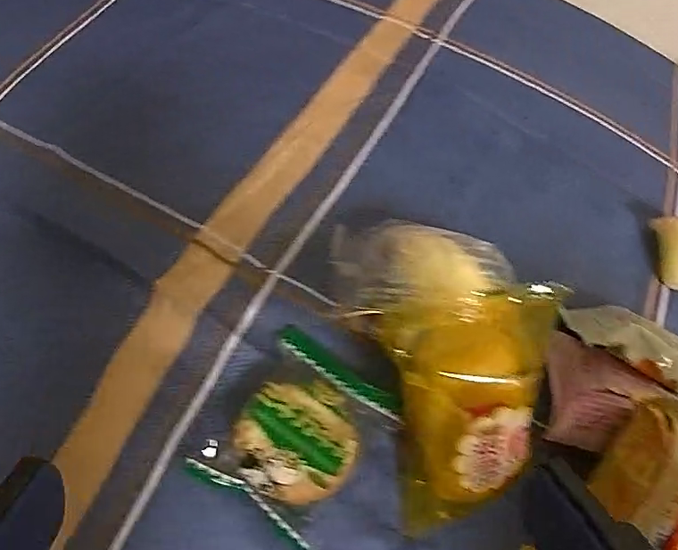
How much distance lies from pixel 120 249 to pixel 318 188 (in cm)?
11.0

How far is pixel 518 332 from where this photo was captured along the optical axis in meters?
0.186

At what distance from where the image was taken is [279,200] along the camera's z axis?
28.9 cm

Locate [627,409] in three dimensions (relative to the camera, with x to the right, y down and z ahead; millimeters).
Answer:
(131, 58, 216)

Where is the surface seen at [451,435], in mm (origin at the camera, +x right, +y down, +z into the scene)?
(39, 54, 180)

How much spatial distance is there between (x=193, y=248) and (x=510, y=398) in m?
0.171

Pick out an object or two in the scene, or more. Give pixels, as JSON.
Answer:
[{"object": "clear green-striped wrapper", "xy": [297, 439]}]

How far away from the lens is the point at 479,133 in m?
0.330

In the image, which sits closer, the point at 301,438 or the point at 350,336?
the point at 301,438

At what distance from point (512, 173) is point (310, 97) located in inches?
5.18

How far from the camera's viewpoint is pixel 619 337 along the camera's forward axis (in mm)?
224

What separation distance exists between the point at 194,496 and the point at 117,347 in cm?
7.9

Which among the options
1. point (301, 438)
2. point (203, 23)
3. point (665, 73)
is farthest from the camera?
point (665, 73)

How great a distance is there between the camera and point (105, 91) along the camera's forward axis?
31.7cm

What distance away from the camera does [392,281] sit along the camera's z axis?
0.231m

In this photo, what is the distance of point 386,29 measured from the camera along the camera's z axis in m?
0.370

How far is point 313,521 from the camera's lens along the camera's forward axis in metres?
0.216

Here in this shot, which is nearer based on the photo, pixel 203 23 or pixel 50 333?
pixel 50 333
